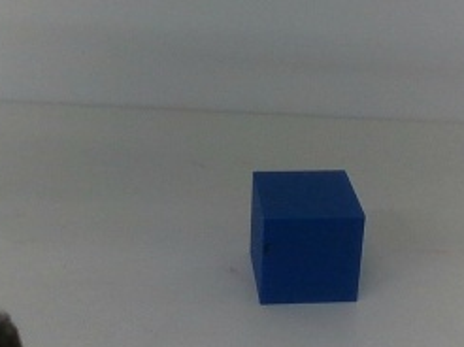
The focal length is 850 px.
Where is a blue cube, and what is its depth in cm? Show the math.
Location: (308, 215)
Edge pixels: (308, 172), (308, 302)
Apparent size = 302 - 172 = 130 px
Real size ≈ 6.8 cm
Distance = focal length × real size / apparent size = 850 × 6.8 / 130 = 44.5 cm
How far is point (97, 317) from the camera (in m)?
0.418
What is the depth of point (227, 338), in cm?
40.5
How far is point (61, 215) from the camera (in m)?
0.510
